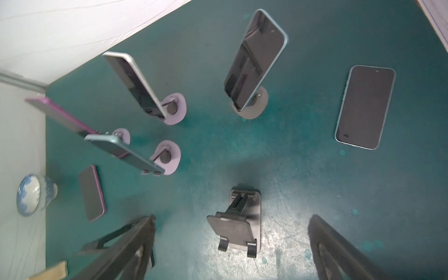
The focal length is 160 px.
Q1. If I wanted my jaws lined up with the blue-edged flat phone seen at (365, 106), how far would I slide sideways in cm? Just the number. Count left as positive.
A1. -26.1

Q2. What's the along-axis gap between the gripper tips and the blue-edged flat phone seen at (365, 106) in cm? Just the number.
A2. 23.4

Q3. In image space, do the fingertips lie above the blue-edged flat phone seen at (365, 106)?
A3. no

